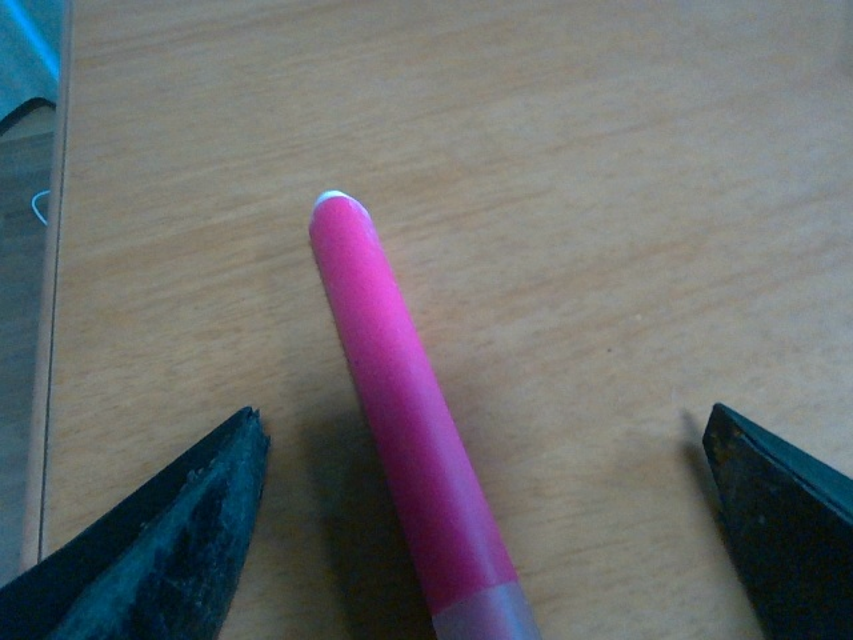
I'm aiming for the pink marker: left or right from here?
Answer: left
